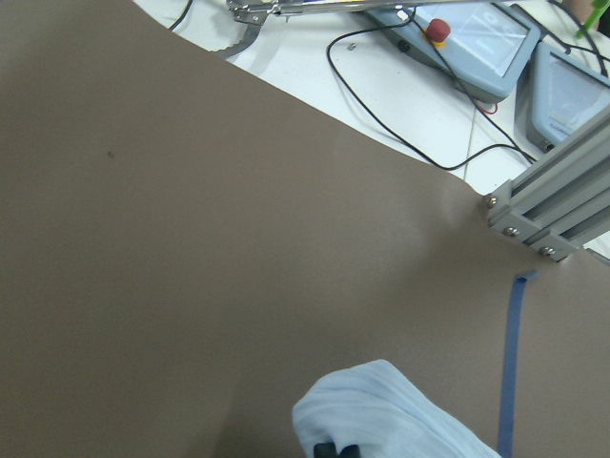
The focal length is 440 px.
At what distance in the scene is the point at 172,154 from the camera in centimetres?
27.2

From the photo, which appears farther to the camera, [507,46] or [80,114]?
[507,46]

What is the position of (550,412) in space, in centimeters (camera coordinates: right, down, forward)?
(15.0, 11.1, 27.1)

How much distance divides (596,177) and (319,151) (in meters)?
0.17

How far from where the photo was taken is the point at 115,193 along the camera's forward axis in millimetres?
247

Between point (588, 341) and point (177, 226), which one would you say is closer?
point (177, 226)

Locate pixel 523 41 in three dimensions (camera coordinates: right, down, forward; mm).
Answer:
(314, -274, 637)

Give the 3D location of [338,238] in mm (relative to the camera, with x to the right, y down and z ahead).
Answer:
(21, 4, 283)

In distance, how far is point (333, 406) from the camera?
176 mm

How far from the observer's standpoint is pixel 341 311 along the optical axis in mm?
257

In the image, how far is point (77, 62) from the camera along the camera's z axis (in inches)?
11.05

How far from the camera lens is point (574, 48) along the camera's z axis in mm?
731

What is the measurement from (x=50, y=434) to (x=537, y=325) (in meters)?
0.29

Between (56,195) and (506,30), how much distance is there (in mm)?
646

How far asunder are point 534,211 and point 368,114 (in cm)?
24.9

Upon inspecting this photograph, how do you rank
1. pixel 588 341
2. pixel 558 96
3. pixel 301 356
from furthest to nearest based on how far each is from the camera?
pixel 558 96
pixel 588 341
pixel 301 356

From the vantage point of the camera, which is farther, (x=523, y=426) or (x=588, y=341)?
(x=588, y=341)

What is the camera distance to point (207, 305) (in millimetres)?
233

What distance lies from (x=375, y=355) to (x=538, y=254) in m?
0.17

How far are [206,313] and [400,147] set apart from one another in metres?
0.34

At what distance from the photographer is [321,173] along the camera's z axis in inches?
12.01

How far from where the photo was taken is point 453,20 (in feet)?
1.99

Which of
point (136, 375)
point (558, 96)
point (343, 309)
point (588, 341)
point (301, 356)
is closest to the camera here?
point (136, 375)
